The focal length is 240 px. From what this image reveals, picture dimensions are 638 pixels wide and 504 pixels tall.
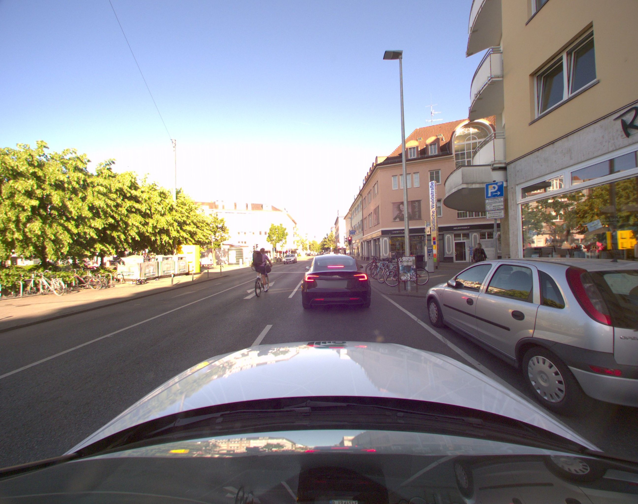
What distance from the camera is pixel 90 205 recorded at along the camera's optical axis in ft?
39.1

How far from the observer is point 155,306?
25.9 ft

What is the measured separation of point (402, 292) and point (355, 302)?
317cm

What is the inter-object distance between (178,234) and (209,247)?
52.1 ft

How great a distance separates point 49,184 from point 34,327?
28.3 ft

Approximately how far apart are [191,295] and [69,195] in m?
8.57

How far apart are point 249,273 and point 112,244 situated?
9.22 meters

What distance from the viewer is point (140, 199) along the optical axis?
50.2ft

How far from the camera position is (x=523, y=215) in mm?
8145

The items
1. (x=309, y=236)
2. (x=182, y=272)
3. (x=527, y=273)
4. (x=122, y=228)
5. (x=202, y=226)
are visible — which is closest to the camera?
(x=527, y=273)

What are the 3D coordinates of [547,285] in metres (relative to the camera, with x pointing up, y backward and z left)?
(-0.35, -2.44, -2.29)

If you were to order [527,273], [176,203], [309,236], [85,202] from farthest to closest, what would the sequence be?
[309,236], [176,203], [85,202], [527,273]

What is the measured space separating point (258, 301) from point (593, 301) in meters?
7.16

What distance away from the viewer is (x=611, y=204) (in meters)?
8.61

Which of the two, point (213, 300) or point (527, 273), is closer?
point (527, 273)

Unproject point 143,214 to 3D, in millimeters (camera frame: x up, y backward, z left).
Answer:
(2324, -15761, 11875)

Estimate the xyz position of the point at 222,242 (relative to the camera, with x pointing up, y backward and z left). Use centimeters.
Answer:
(121, -3545, 1501)

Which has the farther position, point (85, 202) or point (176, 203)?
point (176, 203)

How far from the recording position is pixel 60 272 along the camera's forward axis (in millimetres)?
11701

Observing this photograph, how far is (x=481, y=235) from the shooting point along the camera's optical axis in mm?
24092

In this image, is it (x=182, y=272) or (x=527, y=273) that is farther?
(x=182, y=272)

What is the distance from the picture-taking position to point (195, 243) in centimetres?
2252

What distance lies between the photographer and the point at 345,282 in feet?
19.1
